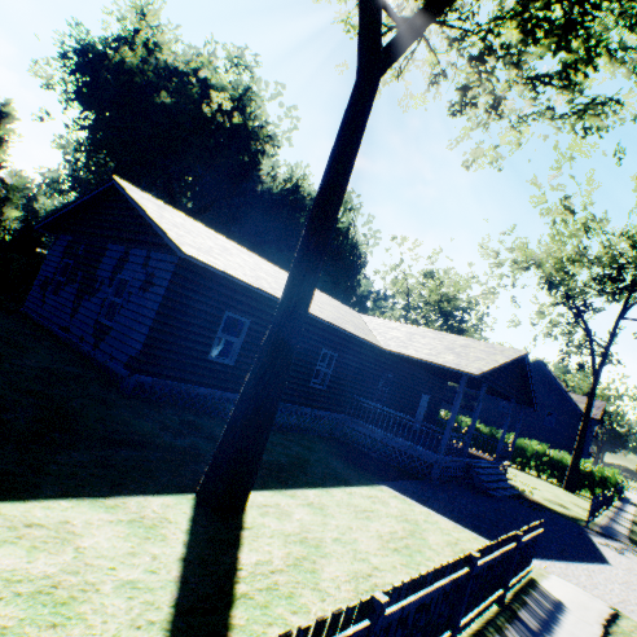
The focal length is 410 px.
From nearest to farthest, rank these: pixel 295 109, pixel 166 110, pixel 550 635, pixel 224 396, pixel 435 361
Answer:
1. pixel 550 635
2. pixel 224 396
3. pixel 435 361
4. pixel 166 110
5. pixel 295 109

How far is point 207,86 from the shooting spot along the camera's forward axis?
4445 cm

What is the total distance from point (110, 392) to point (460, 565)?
940 centimetres

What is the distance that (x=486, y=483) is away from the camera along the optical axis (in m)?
17.5

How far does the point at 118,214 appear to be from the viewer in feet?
50.7

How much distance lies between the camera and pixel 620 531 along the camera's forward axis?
18360 mm

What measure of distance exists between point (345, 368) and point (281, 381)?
10748 millimetres

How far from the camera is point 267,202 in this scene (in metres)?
51.2

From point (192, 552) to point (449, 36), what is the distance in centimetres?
1909

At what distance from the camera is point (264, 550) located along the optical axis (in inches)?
257

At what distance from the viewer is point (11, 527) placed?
528 centimetres

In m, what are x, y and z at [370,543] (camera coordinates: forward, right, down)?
(8.11, 1.06, 4.41)

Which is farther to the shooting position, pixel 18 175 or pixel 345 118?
pixel 18 175

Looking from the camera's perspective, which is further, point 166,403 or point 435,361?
point 435,361

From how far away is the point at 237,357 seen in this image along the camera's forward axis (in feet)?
46.1

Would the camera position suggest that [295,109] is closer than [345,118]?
No

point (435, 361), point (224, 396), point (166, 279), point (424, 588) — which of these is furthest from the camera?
point (435, 361)

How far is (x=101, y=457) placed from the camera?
821 cm

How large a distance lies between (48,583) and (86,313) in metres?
11.5

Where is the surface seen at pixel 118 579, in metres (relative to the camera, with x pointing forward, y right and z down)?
(4.90, -2.21, 2.92)

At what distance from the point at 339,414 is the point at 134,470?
11475mm

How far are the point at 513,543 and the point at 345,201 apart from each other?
50089mm

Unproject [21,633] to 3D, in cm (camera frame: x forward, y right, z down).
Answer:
(384, -253, 271)
